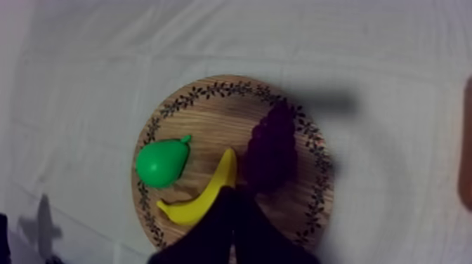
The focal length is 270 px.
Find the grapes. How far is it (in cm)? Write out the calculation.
Pixel: (270, 147)
Edges: (265, 116), (272, 191)
Size in pixels = sqrt((272 - 265)**2 + (191 - 116)**2) = 75 px
True size ~ 9.2 cm
Depth = focal length * true size / size in pixels = 270 * 9.2 / 75 = 33.1 cm
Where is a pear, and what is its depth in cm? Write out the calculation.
Pixel: (162, 161)
Edges: (160, 141), (169, 186)
Size in pixels = sqrt((169 - 160)**2 + (186 - 141)**2) = 46 px
True size ~ 6.6 cm
Depth = focal length * true size / size in pixels = 270 * 6.6 / 46 = 38.7 cm
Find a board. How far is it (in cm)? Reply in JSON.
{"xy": [210, 91], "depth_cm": 39.4}
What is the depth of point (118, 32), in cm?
46.6
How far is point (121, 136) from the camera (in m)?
0.440
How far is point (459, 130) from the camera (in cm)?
30.6
